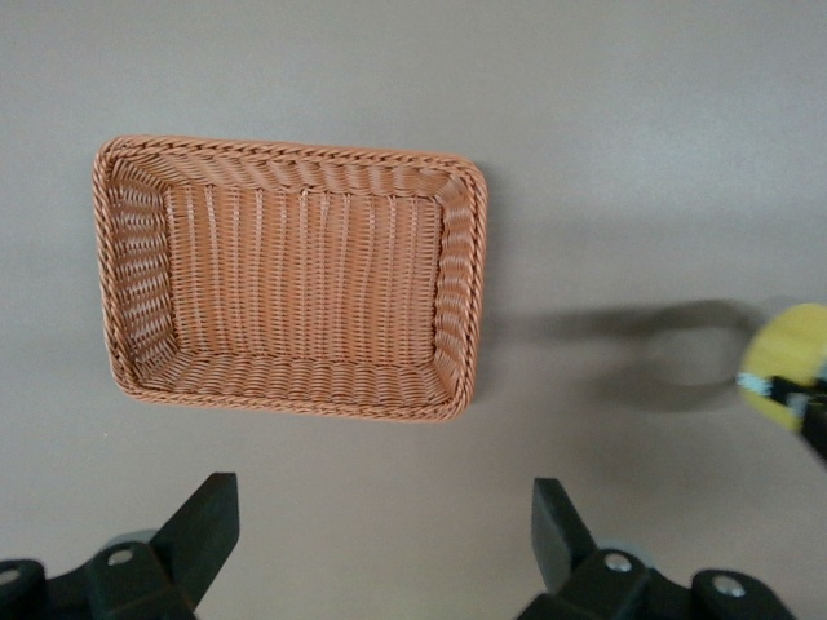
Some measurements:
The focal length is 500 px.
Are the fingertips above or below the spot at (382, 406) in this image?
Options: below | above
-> below
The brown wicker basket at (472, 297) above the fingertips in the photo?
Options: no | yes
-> yes
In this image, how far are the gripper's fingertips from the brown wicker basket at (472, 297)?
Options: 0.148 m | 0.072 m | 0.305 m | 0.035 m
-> 0.305 m
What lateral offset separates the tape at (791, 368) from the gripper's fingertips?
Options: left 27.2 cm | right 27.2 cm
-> right 27.2 cm
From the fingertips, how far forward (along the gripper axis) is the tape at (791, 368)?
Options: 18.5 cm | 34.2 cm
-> 18.5 cm
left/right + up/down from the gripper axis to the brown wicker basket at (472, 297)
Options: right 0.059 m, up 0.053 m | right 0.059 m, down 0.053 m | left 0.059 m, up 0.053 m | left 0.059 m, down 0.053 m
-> right 0.059 m, up 0.053 m
